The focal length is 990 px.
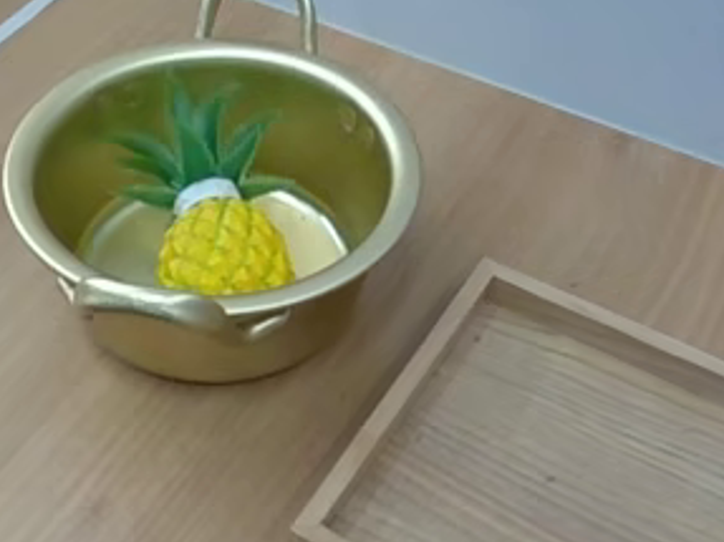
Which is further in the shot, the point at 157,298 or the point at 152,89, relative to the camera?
the point at 152,89

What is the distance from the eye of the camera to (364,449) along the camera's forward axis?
36.1 centimetres

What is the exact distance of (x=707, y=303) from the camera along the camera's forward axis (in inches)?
18.19

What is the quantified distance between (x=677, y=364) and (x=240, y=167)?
0.197m

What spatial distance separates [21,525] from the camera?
35.0cm

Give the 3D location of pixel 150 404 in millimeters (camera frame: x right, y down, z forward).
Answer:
(-87, 55, 395)

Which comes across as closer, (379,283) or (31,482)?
(31,482)

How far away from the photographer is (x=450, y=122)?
0.538 m

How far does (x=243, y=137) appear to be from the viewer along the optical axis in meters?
0.438

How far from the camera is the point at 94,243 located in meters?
0.441

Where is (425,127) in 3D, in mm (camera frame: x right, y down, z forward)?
(31, -74, 535)

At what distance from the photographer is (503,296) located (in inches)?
17.04

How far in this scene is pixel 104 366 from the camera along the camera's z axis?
407 millimetres

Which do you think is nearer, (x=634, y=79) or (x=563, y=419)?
(x=563, y=419)

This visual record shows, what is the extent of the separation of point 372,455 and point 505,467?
54 mm

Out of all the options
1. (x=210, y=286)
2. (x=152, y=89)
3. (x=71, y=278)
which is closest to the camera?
(x=71, y=278)

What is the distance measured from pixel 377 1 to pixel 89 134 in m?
0.205

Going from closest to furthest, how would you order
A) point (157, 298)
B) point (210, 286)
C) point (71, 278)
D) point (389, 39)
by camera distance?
point (157, 298)
point (71, 278)
point (210, 286)
point (389, 39)

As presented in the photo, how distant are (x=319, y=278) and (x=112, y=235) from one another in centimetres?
13.4

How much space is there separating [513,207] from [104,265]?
19.9 cm

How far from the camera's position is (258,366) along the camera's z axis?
0.392m

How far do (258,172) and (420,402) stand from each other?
14.5 cm

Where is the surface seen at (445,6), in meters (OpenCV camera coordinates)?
(0.042, -0.138, 0.549)
